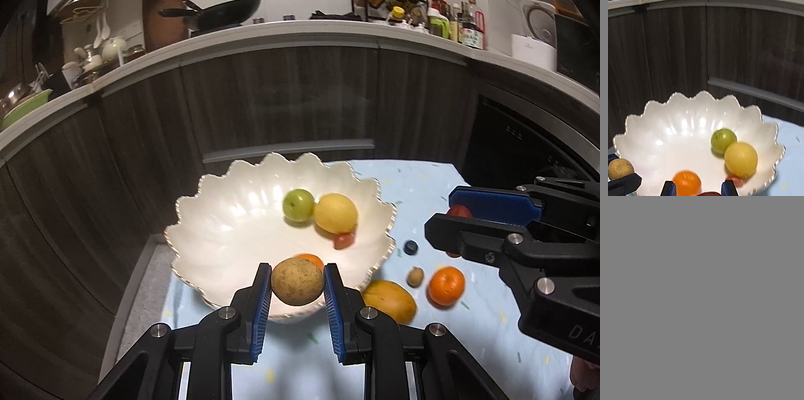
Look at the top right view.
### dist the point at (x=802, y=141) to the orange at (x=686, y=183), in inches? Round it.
11

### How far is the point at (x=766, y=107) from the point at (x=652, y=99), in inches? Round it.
27

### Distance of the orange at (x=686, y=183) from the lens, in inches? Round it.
10

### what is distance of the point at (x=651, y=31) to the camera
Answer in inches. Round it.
36

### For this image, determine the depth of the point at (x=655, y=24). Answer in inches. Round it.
35

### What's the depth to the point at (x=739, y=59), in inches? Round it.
29

